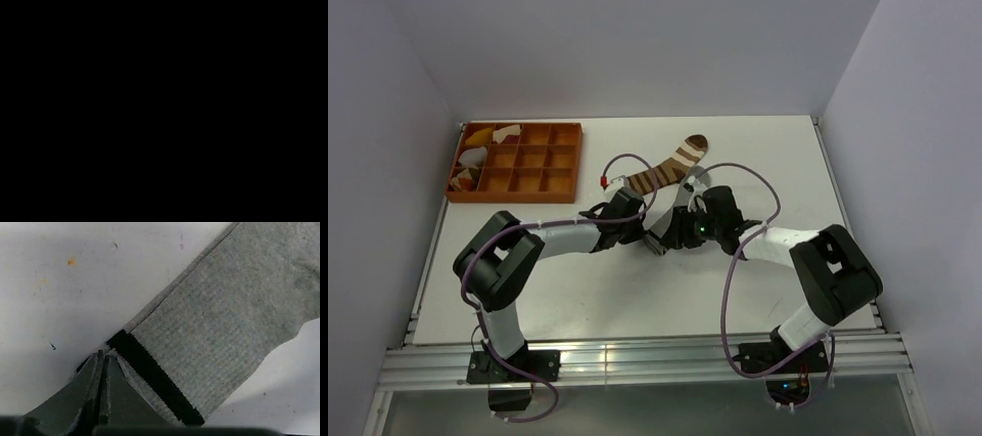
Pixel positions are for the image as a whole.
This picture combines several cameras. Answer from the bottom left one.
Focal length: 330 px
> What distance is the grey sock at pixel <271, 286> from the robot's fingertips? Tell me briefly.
The distance separating the grey sock at pixel <271, 286> from the fingertips is 11.0 cm.
